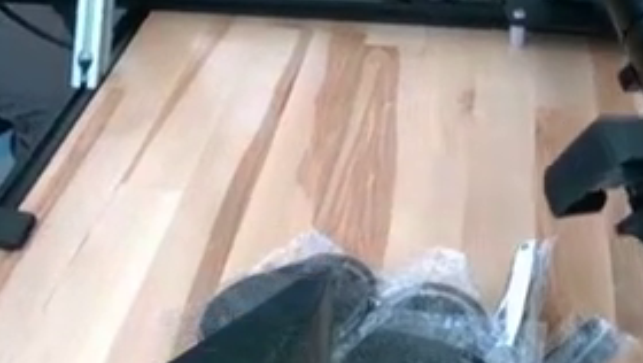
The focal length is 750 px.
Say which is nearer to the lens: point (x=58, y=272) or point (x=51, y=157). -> Looks like point (x=58, y=272).
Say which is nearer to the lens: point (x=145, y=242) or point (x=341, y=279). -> Looks like point (x=341, y=279).
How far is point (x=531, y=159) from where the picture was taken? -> 48.2 cm, roughly.
